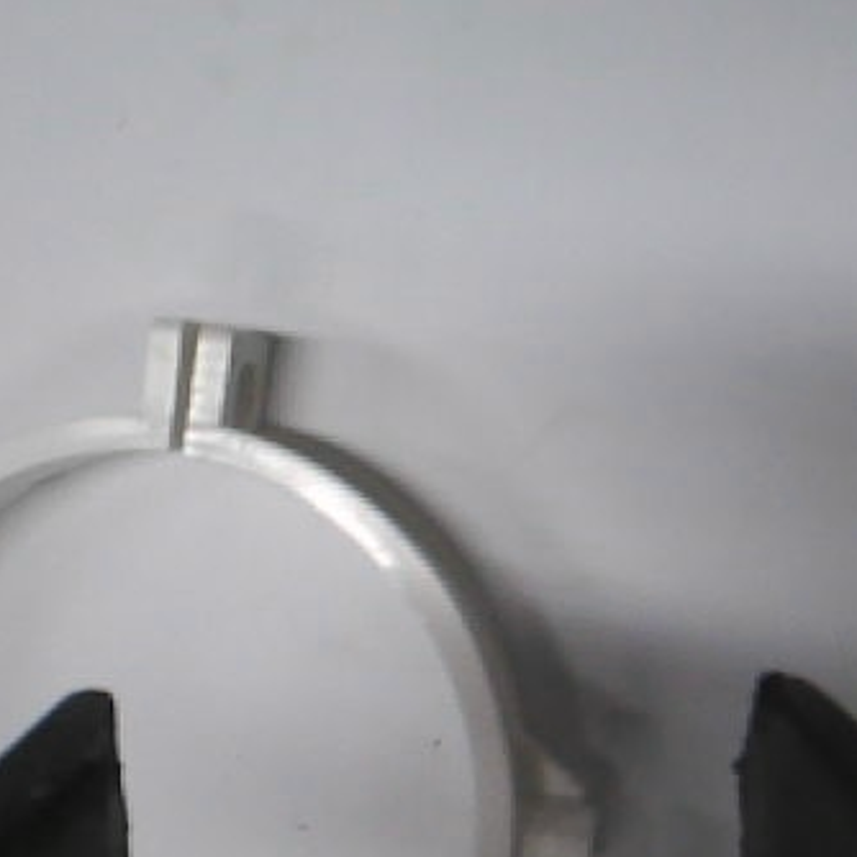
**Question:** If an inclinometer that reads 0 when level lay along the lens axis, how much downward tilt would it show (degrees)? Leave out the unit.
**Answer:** 80

